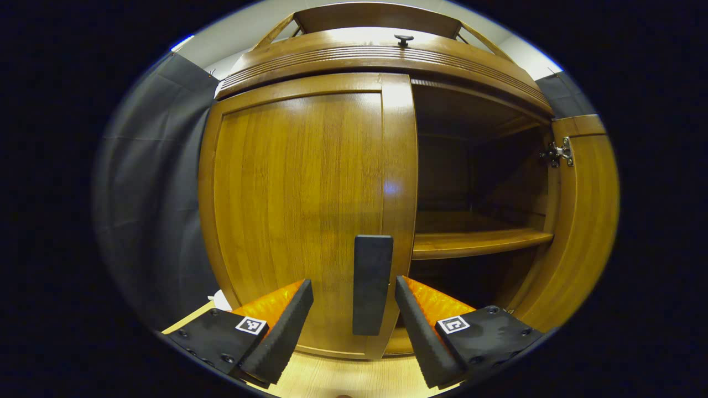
The distance between the lens and the inner shelf located at x=475, y=240 is 19.3 cm.
When point x=475, y=141 and point x=458, y=83 are compared by distance to the camera, the closer is point x=458, y=83.
The distance from the camera to point x=391, y=224 is 15.1 cm.
Between point x=414, y=253 and point x=360, y=288, the one closer to the camera is point x=360, y=288.
